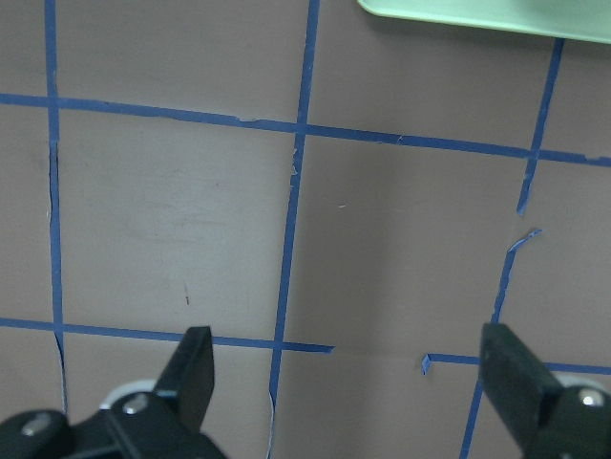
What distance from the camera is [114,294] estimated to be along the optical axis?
47.5 centimetres

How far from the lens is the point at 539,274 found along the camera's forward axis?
487 millimetres

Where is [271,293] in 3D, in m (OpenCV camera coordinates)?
(-0.045, 0.070, 0.481)

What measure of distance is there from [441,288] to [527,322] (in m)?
0.110

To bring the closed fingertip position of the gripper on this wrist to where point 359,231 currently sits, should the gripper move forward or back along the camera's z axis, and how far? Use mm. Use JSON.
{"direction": "forward", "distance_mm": 309}

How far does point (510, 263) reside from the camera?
48.3 centimetres

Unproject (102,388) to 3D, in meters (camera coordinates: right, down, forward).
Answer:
(-0.237, 0.181, 0.501)

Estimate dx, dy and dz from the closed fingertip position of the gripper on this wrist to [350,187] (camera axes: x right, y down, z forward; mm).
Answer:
(27, -79, 297)

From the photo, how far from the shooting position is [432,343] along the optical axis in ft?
1.650

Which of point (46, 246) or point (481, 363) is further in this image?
point (46, 246)

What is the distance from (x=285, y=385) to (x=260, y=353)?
5.0 cm

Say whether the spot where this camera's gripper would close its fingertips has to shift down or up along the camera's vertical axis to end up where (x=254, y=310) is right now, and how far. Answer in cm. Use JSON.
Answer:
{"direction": "down", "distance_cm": 5.1}

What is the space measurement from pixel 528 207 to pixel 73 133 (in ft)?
1.527

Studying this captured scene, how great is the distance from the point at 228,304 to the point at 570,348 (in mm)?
391

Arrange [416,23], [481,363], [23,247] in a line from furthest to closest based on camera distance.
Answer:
1. [23,247]
2. [416,23]
3. [481,363]

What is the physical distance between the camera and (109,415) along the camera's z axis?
0.096 meters

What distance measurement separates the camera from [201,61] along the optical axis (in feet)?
1.383

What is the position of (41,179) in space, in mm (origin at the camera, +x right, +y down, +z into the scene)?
(-270, -48, 443)

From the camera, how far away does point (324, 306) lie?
1.598 ft

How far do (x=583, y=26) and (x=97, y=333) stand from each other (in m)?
0.584

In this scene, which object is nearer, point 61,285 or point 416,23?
point 416,23

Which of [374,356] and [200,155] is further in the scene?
[374,356]

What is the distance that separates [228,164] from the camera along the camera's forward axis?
446mm

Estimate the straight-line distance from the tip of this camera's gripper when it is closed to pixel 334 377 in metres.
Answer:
0.373

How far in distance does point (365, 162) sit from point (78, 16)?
30.0 cm

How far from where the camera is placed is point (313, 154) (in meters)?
0.447

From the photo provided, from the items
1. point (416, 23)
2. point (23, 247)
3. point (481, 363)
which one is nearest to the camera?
point (481, 363)
